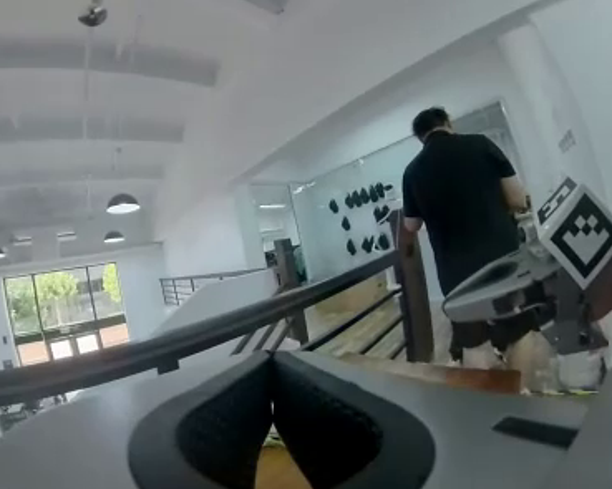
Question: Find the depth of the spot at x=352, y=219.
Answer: 4.24 metres

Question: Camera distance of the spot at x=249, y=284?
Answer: 2.45 metres

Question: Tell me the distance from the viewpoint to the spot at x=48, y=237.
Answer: 3.81 metres

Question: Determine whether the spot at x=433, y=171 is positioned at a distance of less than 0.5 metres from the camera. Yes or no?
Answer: no

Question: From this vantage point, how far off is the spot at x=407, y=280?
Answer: 1.62 metres

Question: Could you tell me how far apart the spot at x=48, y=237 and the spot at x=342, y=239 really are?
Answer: 6.27 metres

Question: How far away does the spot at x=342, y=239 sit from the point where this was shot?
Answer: 4.44 metres

